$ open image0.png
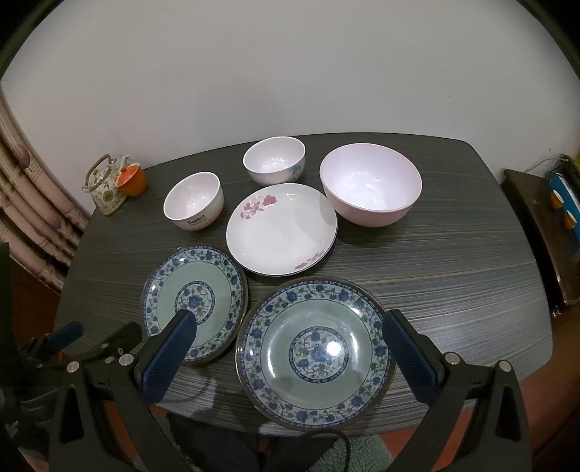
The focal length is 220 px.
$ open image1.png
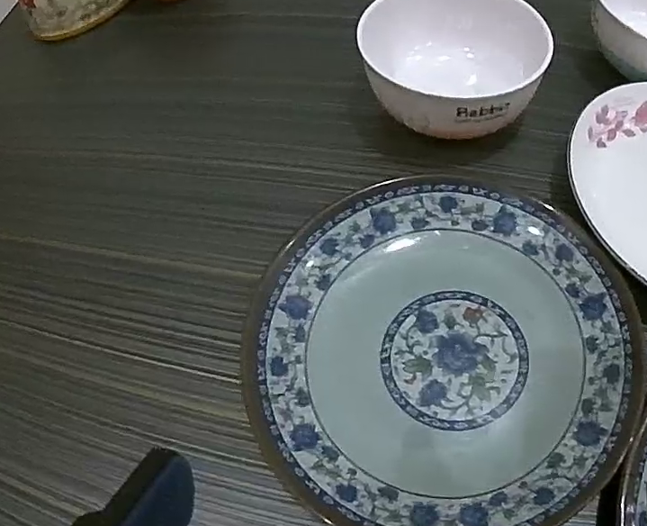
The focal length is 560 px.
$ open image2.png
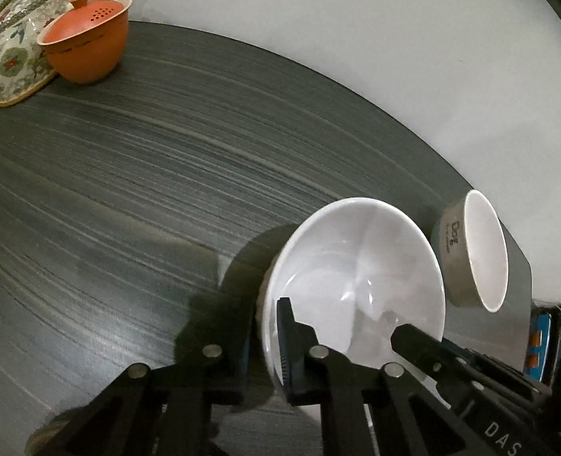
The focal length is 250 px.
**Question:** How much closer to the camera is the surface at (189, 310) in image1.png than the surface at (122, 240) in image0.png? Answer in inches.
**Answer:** 4.0 inches.

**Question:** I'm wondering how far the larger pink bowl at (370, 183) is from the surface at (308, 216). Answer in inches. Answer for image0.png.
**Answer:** 4.8 inches.

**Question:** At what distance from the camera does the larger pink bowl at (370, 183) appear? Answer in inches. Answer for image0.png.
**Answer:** 13.8 inches.

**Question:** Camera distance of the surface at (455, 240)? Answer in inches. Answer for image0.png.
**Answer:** 11.8 inches.

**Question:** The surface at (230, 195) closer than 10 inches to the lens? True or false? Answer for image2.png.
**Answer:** True.

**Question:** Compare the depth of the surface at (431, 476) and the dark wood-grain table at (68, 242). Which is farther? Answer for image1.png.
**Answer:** The dark wood-grain table at (68, 242).

